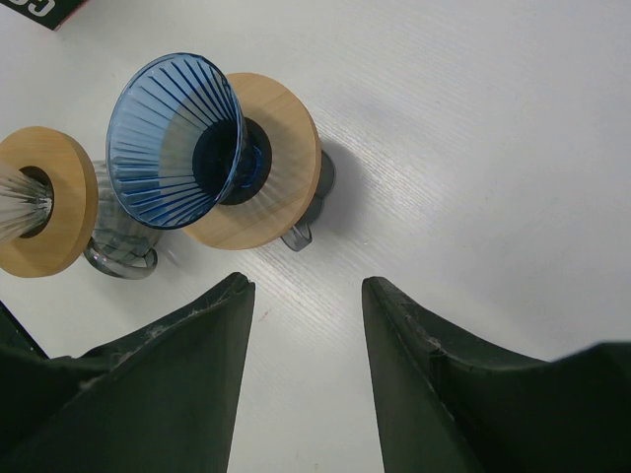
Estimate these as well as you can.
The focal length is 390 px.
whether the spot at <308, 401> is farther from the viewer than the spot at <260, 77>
yes
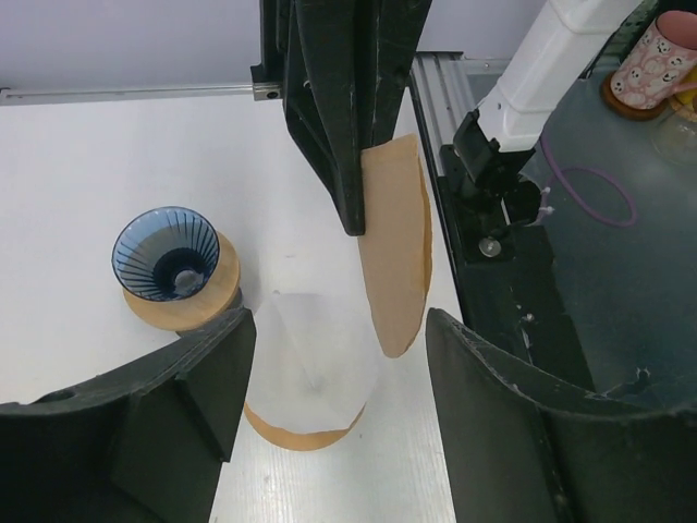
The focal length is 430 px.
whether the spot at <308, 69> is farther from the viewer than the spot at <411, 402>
no
